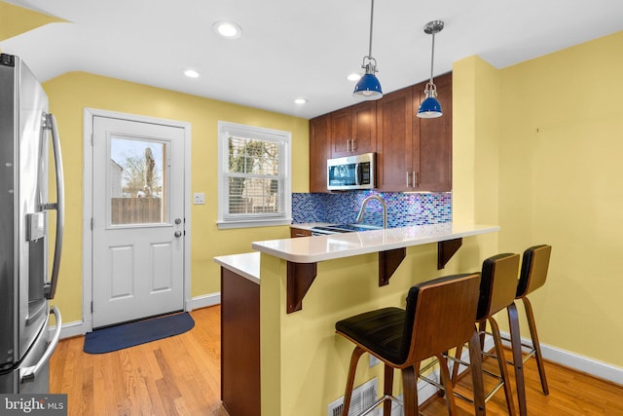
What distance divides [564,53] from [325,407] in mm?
2956

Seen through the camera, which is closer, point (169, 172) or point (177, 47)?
point (177, 47)

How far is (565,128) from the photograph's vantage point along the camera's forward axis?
2.29 metres

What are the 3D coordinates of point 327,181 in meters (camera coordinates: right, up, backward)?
(0.21, 0.35, -3.99)

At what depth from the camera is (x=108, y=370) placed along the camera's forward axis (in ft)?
7.20

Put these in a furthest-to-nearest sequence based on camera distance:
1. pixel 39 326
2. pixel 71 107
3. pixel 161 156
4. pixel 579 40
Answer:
pixel 161 156 → pixel 71 107 → pixel 579 40 → pixel 39 326

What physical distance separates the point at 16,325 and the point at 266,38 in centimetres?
208

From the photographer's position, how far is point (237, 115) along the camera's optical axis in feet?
11.9

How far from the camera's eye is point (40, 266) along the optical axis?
1.30 m

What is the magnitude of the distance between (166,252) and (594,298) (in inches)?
148

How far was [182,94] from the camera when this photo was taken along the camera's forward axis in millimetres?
3262

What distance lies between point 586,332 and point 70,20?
419 centimetres

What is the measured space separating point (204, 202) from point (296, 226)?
1.23 m

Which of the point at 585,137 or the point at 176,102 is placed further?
the point at 176,102

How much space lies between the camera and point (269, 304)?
1304mm

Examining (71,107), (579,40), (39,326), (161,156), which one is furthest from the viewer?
(161,156)

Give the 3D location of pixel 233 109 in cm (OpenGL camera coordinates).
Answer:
(-95, 119, -362)

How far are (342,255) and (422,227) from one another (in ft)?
3.69

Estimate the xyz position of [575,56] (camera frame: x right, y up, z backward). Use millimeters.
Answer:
(1970, 1125, -2227)

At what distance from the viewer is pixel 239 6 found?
1791mm

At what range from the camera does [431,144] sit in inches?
110

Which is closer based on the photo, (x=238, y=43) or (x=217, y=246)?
(x=238, y=43)

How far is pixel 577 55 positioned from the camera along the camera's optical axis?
7.28ft
